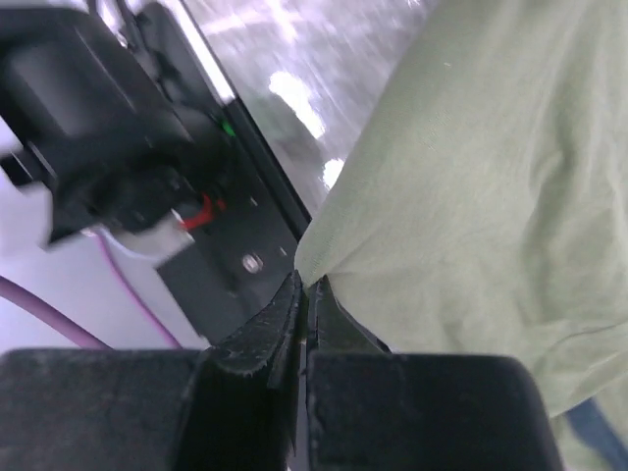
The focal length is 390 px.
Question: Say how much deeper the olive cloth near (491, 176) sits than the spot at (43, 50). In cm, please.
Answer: 9.5

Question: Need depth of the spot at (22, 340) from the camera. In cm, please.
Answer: 35.0

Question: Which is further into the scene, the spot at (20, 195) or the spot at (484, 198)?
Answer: spot at (20, 195)

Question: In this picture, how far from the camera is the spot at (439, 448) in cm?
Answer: 2.9

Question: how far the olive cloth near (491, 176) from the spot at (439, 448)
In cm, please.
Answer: 22.7

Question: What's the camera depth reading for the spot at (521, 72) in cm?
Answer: 21.5

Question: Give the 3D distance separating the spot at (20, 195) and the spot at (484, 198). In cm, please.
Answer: 36.3

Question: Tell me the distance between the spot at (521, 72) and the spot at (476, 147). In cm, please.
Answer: 4.7

